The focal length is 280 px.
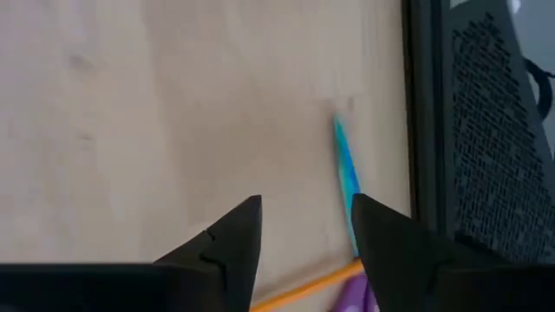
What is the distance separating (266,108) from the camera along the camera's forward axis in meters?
0.178

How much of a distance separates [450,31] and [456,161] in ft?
0.274

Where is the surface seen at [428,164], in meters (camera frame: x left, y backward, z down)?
(-0.100, -0.186, 0.004)

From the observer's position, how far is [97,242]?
181 mm

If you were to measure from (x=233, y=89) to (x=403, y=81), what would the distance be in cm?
11.1

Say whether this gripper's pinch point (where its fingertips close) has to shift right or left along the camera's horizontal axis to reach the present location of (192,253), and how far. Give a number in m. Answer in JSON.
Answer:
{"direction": "left", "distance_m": 0.030}

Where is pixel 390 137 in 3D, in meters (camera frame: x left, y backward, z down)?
(-0.076, -0.190, -0.014)

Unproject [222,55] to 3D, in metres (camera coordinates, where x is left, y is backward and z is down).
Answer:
(0.034, -0.170, -0.062)

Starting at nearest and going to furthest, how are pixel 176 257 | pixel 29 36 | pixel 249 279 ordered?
pixel 176 257
pixel 249 279
pixel 29 36

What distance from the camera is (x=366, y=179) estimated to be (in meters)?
0.193

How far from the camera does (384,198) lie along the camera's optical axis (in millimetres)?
197

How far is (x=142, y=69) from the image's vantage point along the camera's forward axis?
16.6cm

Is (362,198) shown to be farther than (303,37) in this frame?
No

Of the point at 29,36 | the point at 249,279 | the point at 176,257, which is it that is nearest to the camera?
the point at 176,257

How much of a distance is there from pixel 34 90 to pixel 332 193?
0.633 ft

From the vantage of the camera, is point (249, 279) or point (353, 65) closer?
point (249, 279)

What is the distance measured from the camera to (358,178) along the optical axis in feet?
0.630

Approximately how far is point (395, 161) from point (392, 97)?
0.044 m

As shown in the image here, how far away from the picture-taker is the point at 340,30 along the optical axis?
174mm

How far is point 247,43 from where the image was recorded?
0.170m

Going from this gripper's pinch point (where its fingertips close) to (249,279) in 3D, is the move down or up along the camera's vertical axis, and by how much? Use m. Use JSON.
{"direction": "down", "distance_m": 0.018}

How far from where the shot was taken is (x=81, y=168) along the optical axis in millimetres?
172

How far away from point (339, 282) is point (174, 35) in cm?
19.8

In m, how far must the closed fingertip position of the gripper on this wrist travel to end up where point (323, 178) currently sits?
0.084

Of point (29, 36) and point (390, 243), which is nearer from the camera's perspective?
point (390, 243)

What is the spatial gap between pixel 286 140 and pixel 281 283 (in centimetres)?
10.3

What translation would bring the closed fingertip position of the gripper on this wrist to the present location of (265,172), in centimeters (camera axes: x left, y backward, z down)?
(1.9, -7.6, -0.9)
